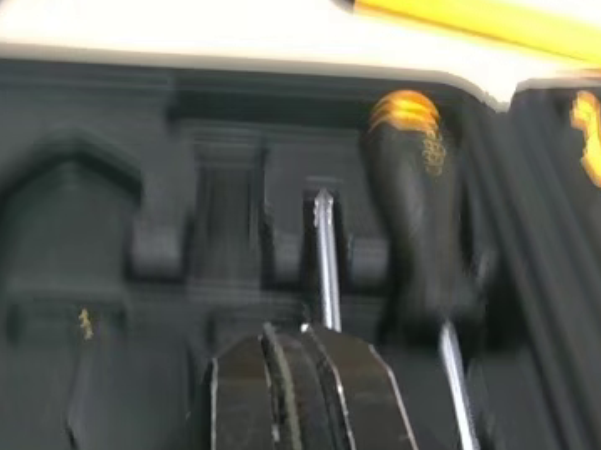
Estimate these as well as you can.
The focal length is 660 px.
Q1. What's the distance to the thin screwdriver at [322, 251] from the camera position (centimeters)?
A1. 16.9 cm

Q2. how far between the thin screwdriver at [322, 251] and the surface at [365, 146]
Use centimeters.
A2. 4.6 cm

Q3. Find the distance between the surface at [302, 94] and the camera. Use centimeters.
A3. 20.9 cm

